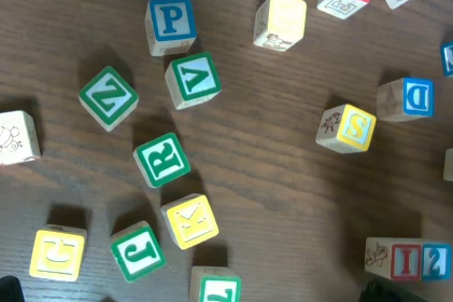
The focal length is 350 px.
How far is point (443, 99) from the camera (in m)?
0.330
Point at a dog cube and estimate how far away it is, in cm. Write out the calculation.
Position in the image: (281, 13)
Opposite edges: (255, 19), (305, 25)
Size in pixels = sqrt((305 - 255)^2 + (25 - 19)^2) = 50 px
Physical size: about 3.9 cm
Depth = focal length * physical size / size in pixels = 350 * 3.9 / 50 = 27.3 cm
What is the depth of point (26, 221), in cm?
24.9
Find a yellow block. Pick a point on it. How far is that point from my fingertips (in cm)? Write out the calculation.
Where the fingertips would meet: pixel (186, 298), depth: about 9.5 cm
Yellow block: pixel (59, 242), depth: about 22.4 cm
Forward = object depth - fingertip depth = 22.4 - 9.5 = 12.9 cm
Right of the fingertips: about -8.2 cm
Down from the fingertips: about 1.0 cm
Total distance = sqrt(forward^2 + right^2 + down^2) = sqrt(12.9^2 + (-8.2)^2 + 1.0^2) = 15.3 cm
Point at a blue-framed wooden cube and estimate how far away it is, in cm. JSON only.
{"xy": [169, 18], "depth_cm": 24.3}
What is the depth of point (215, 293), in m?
0.246
